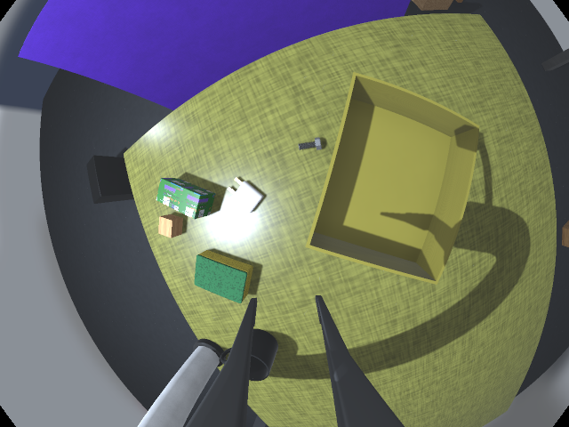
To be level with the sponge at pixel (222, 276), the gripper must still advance 7.4 inches.
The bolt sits 10.3 inches from the gripper's fingertips.
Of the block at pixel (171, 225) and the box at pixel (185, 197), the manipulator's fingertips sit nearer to the box.
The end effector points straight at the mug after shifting 1.7 inches to the left and 10.6 inches down.
